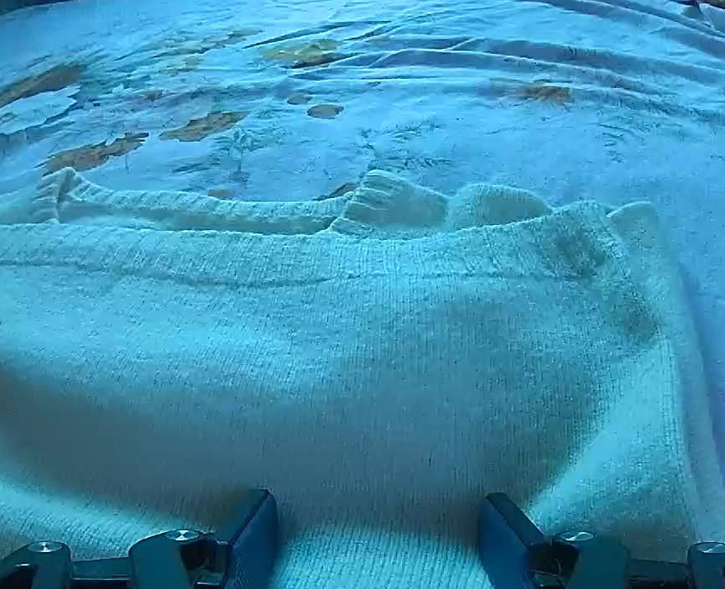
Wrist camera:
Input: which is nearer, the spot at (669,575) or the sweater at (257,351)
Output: Between the spot at (669,575) and the sweater at (257,351), the one more in the foreground is the spot at (669,575).
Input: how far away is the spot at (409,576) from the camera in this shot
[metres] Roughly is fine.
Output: From the lens, the spot at (409,576) is about 0.13 m away.
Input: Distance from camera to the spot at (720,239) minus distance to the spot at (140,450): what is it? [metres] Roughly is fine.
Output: The extra depth of the spot at (720,239) over the spot at (140,450) is 0.07 m.
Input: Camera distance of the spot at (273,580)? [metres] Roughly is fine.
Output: The estimated depth of the spot at (273,580) from the camera is 0.13 m.
